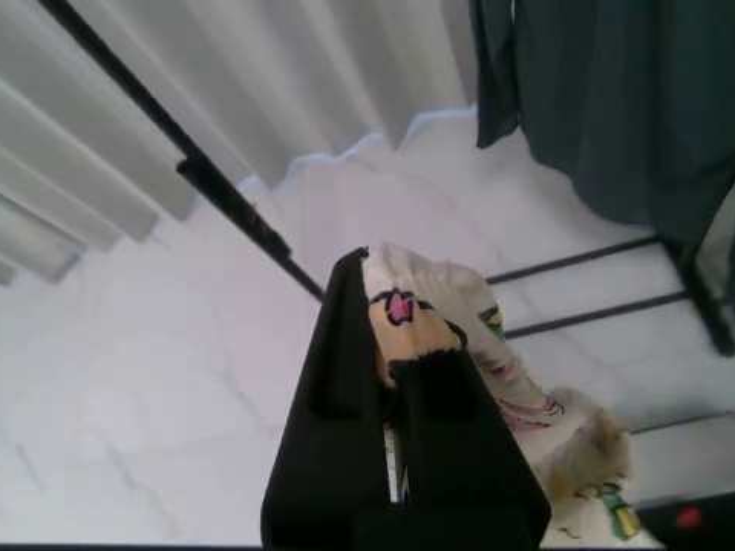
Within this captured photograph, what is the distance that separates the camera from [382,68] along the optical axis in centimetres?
129.8

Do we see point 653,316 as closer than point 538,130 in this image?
No

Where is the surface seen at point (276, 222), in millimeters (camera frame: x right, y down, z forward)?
(-281, -162, 1522)

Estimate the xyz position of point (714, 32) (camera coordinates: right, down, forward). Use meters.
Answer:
(0.330, -0.232, 0.497)

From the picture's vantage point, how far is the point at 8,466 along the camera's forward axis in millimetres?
1427

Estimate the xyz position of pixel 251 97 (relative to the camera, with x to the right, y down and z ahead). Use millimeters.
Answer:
(-313, -483, 1332)

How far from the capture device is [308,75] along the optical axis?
1.287 meters

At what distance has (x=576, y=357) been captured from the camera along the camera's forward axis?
1.085 metres

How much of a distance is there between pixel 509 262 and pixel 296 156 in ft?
2.457

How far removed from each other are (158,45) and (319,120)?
1.542 feet

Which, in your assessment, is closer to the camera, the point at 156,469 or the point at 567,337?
the point at 567,337

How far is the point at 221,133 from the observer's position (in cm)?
134.8

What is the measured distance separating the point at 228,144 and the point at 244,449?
32.61 inches

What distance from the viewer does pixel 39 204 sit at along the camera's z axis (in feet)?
4.878

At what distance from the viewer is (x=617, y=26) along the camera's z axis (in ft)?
1.803

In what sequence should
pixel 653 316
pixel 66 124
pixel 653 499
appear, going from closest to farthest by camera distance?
pixel 653 499 < pixel 653 316 < pixel 66 124

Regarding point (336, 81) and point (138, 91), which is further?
point (336, 81)

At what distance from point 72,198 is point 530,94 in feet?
4.404

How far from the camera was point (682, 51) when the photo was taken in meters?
0.530

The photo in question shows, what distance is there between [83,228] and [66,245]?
13.7 centimetres

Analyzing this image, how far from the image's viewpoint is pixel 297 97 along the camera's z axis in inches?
52.63

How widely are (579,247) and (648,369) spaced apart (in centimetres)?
30.5

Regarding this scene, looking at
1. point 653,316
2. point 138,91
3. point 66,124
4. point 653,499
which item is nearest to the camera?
point 138,91
